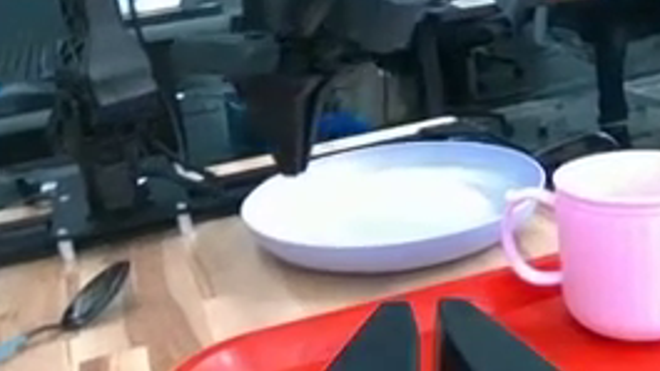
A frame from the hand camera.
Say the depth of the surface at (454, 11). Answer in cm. 305.1 cm
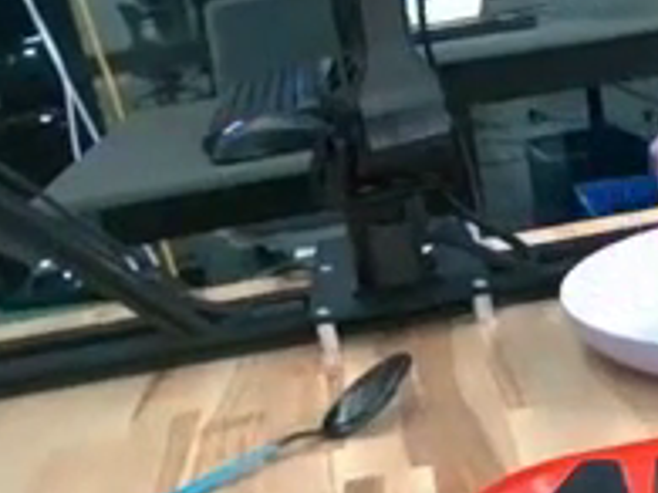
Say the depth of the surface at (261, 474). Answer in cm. 59.4 cm
